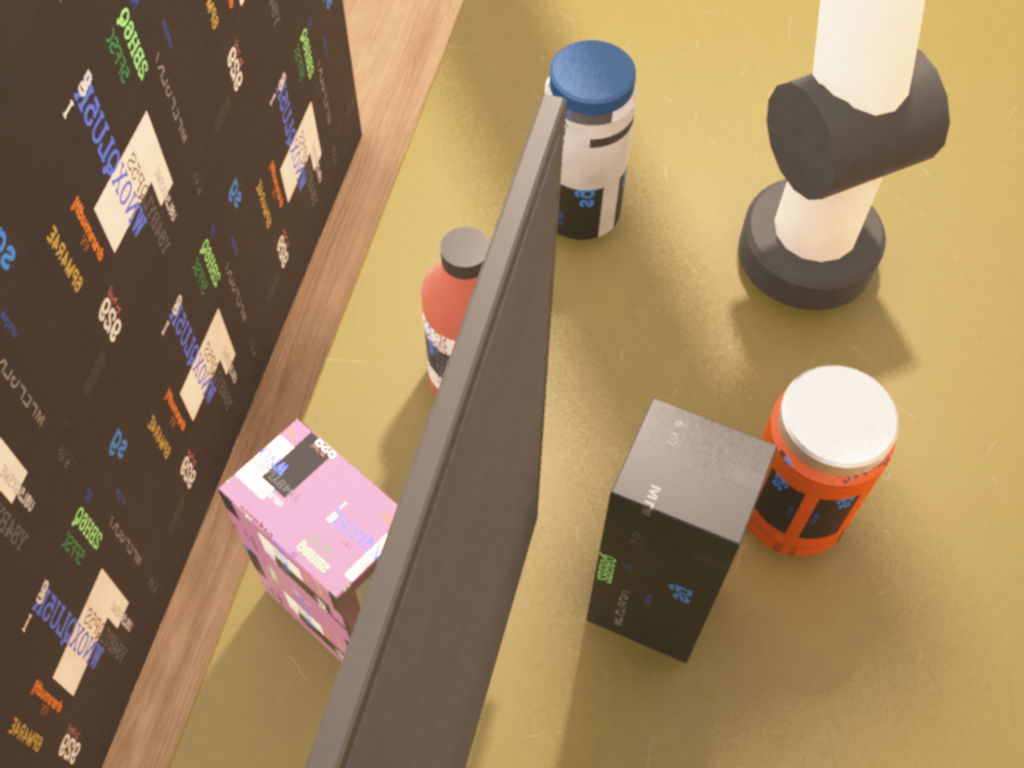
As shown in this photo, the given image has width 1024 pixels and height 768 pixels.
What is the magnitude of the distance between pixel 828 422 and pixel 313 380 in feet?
4.086

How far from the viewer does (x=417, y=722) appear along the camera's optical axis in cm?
40.1

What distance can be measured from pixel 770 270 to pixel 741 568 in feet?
0.720

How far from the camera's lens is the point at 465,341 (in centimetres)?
34.8

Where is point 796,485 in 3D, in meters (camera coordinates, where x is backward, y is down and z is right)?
(-0.711, 0.060, 0.167)

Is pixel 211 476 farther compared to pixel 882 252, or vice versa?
pixel 211 476

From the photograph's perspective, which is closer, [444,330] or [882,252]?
[444,330]

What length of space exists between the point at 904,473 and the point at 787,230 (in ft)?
0.618

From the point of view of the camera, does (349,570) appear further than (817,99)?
No

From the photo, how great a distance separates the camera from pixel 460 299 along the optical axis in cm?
74.1

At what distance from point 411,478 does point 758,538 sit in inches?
19.99

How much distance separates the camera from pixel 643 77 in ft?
3.291

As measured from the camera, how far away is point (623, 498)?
0.601 metres

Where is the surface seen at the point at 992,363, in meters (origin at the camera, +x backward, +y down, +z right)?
(-0.869, -0.015, 0.344)

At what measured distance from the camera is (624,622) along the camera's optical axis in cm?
74.3

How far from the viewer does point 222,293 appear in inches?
63.07

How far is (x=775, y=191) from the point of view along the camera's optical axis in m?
0.900
